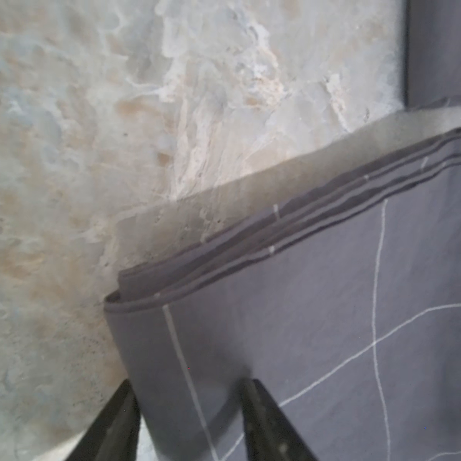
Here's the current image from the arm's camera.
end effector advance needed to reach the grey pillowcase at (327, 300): 2.3 centimetres
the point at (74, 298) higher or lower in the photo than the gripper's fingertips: higher
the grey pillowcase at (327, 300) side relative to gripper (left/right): right
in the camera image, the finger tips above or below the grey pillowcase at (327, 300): below
